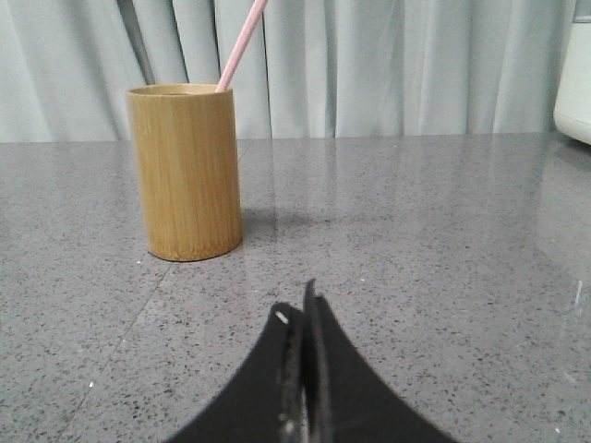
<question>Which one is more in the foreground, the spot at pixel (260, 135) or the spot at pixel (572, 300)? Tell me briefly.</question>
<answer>The nearer one is the spot at pixel (572, 300).</answer>
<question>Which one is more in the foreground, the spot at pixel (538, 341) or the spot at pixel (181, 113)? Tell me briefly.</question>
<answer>The nearer one is the spot at pixel (538, 341).</answer>
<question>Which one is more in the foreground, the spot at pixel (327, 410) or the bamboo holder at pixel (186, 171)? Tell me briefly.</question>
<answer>The nearer one is the spot at pixel (327, 410).</answer>
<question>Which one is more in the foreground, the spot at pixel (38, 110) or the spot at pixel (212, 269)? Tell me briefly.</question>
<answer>The nearer one is the spot at pixel (212, 269).</answer>
